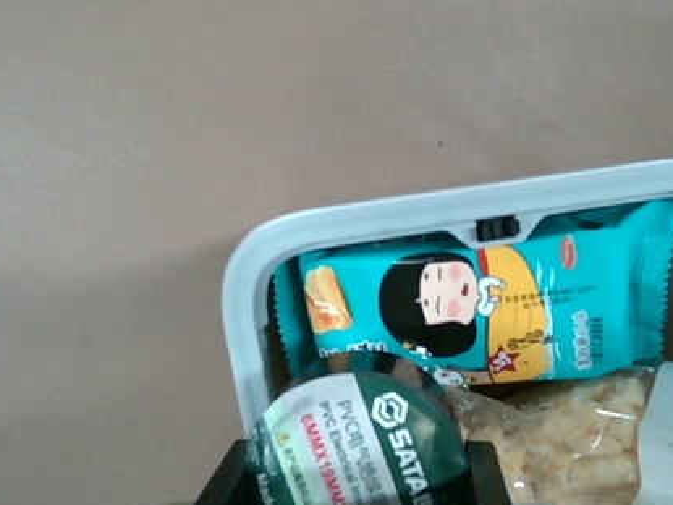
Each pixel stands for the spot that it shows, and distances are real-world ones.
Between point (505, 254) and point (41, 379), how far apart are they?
8.62 inches

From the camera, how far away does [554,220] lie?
167mm

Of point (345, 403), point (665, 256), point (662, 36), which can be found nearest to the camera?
point (345, 403)

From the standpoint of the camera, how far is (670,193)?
6.36 inches

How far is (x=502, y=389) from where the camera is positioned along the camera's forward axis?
0.620 feet

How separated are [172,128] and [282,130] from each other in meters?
0.046

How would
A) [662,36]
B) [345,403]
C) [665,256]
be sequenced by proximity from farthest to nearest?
1. [662,36]
2. [665,256]
3. [345,403]

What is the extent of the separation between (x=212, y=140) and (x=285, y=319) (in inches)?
5.07

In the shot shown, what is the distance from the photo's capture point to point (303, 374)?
0.497 feet

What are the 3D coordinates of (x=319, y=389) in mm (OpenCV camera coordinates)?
(-4, 31, 144)

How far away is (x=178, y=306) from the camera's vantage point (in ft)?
0.925

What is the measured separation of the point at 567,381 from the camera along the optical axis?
0.577 ft

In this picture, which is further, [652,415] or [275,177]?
[275,177]

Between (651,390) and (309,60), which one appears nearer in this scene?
(651,390)

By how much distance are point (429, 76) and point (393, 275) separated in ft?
0.438

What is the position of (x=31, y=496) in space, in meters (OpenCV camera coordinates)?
(-0.136, 0.109, 0.293)

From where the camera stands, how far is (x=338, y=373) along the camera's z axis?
0.145 meters

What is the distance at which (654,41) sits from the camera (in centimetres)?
26.6

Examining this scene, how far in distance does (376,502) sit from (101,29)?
0.222 m

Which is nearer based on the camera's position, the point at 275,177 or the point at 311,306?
the point at 311,306

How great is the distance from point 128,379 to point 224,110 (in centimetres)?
12.5

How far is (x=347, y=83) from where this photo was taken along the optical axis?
0.270 meters

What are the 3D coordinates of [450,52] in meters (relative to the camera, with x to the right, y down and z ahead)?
(0.049, -0.086, 0.268)
